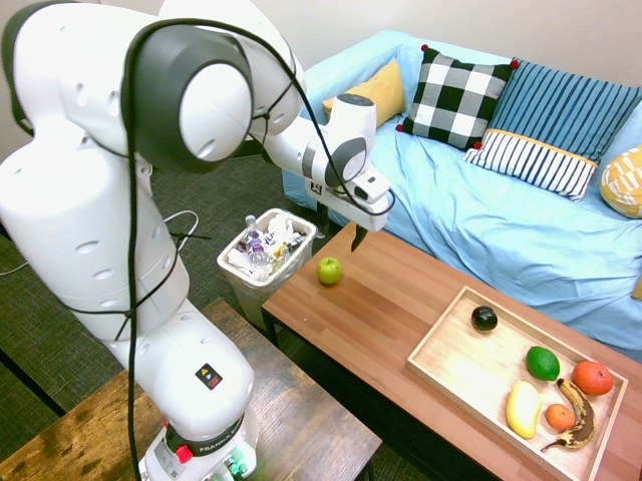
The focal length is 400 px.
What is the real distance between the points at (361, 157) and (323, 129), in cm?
8.2
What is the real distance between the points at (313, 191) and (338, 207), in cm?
7.3
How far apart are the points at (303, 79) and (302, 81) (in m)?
0.005
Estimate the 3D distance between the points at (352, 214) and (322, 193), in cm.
8.6
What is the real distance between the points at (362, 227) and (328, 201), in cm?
9.5
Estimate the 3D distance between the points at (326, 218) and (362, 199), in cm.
15.7
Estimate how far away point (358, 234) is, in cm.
86.7
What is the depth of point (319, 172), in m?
0.661
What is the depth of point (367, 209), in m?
0.801
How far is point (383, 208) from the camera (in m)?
0.789
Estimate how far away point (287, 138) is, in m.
0.675
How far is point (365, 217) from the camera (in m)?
0.813
